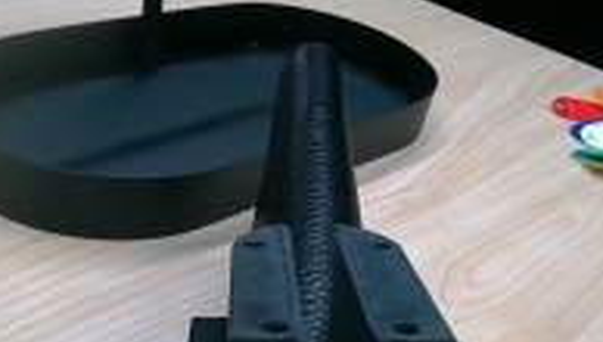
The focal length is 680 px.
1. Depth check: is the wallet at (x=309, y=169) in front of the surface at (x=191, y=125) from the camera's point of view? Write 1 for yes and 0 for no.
1
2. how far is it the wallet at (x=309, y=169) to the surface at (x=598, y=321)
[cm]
17.9
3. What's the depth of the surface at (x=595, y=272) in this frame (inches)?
12.9
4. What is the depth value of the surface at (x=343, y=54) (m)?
0.489
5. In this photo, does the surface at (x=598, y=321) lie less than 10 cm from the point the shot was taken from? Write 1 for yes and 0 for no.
0
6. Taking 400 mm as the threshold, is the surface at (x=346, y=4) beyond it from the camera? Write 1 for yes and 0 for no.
1
